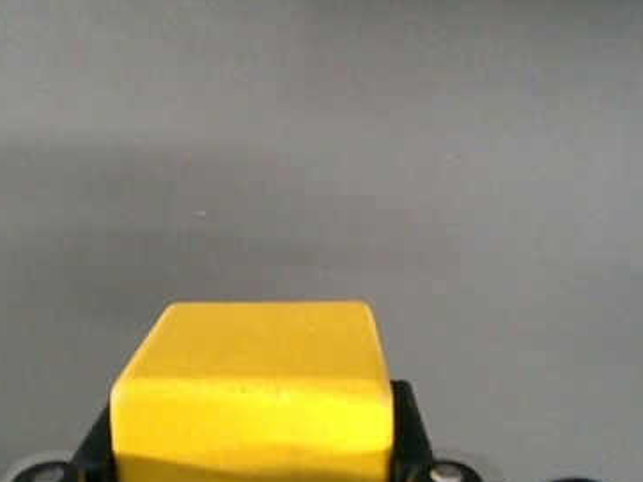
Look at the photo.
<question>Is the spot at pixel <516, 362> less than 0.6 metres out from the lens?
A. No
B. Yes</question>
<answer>B</answer>
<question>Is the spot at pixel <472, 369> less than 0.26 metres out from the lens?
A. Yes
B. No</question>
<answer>B</answer>
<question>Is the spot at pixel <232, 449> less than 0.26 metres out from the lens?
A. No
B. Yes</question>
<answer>B</answer>
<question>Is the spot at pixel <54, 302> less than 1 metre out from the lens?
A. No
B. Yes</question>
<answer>B</answer>
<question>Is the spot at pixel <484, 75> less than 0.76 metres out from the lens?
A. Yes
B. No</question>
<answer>A</answer>
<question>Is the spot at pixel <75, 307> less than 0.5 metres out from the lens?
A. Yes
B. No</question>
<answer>A</answer>
